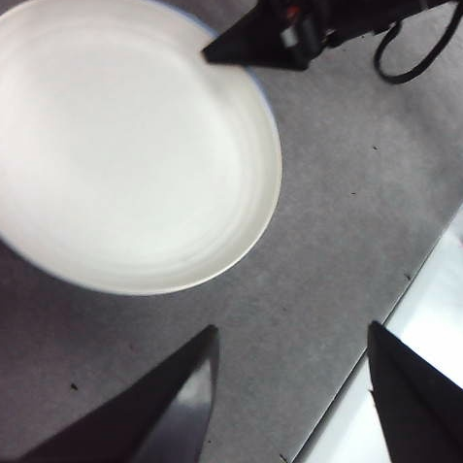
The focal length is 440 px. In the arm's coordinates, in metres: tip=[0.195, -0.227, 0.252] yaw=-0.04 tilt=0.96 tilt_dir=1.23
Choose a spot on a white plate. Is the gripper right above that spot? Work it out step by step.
White plate: at (113, 144)
Spot straight below the gripper: (168, 433)
Error right in the picture ≈ -0.073 m
Error up in the picture ≈ 0.171 m
Picture right, in the arm's axes = (cos(yaw), sin(yaw)) = (cos(-0.04), sin(-0.04)) = (0.999, -0.040)
Picture up, in the arm's axes = (-sin(yaw), cos(yaw)) = (0.040, 0.999)
Move = error right × picture right + error up × picture up = -0.073 × (0.999, -0.040) + 0.171 × (0.040, 0.999) = (-0.066, 0.174) m
Goal = tip + move = (0.195, -0.227) + (-0.066, 0.174) = (0.129, -0.053) m
Distance to move = √((-0.066)² + 0.174²) = 0.186 m
Lined up (within 0.02 m)? 0.186 ≥ 0.02, so no
